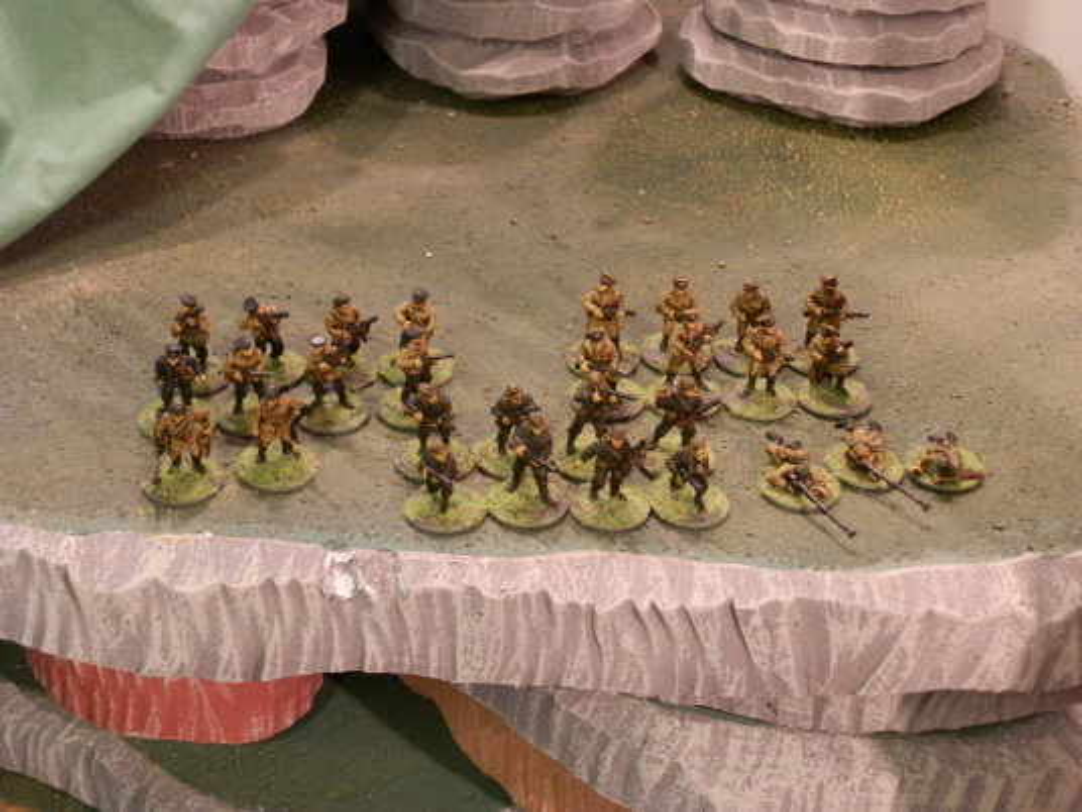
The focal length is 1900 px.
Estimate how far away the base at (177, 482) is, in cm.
58.6
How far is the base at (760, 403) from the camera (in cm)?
64.0
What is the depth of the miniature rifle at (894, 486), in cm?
58.9
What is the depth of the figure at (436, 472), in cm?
57.3
